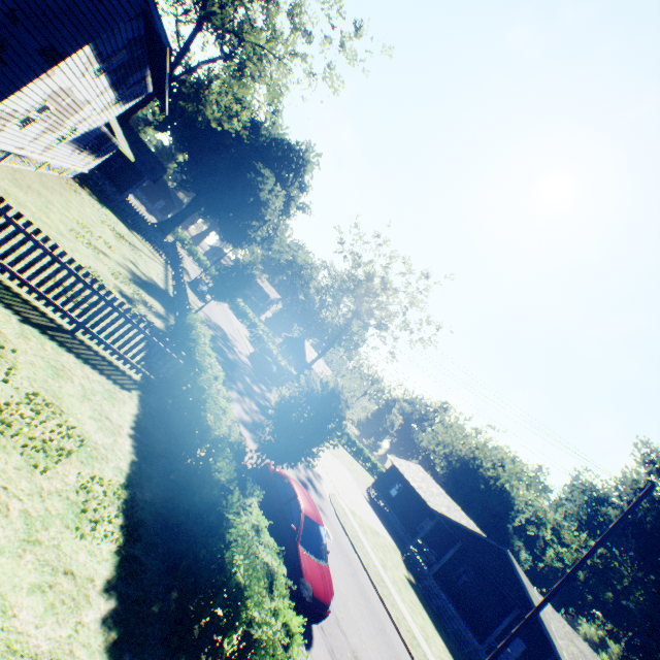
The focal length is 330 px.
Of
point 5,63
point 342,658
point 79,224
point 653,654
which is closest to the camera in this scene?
point 342,658

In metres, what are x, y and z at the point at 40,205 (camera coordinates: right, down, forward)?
(-13.38, -5.75, 15.27)

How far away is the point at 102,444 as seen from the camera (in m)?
7.40

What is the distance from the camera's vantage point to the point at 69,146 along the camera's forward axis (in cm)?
1842

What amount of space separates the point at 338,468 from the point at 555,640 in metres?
19.0

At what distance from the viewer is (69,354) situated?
882 centimetres

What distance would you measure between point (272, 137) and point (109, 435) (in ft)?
179

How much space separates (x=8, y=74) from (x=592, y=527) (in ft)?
197

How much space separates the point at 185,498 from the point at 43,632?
311 cm

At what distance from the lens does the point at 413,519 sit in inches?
1326

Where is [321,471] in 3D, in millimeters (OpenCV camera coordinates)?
(-650, 10521, 24484)

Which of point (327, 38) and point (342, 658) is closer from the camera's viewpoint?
point (342, 658)

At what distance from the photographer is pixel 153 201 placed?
75062 millimetres

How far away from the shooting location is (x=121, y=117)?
29641 mm

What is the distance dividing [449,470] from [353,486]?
33.3 m

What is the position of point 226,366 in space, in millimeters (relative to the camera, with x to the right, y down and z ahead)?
(-7410, 2617, 23594)

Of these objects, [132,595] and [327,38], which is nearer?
[132,595]

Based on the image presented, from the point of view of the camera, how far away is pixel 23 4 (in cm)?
980

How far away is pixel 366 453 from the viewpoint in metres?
56.6

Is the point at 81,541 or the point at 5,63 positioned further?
the point at 5,63

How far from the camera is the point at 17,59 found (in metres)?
10.1

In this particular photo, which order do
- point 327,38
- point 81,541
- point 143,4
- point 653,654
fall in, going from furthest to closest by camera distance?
point 653,654, point 327,38, point 143,4, point 81,541

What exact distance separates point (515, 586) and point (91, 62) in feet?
118
